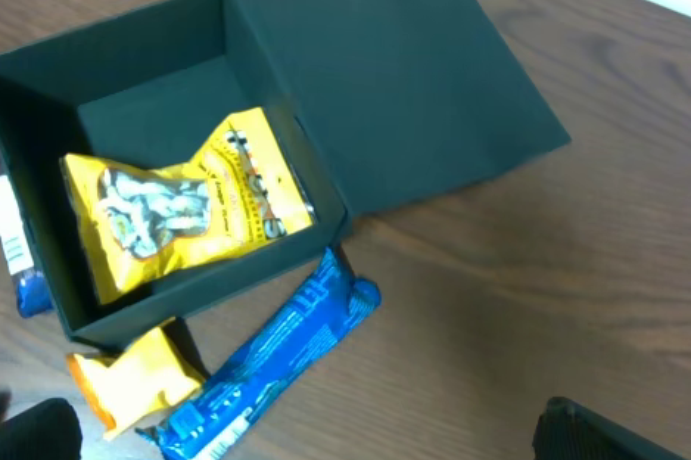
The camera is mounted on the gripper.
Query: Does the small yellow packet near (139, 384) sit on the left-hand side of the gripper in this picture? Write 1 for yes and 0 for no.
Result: 1
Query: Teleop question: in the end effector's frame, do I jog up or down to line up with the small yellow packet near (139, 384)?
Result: Down
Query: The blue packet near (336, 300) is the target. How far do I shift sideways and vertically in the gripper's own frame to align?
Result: Right by 0.9 inches; down by 3.3 inches
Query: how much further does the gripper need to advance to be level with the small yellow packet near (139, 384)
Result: ~6.8 inches
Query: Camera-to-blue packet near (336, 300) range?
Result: ~12.5 inches
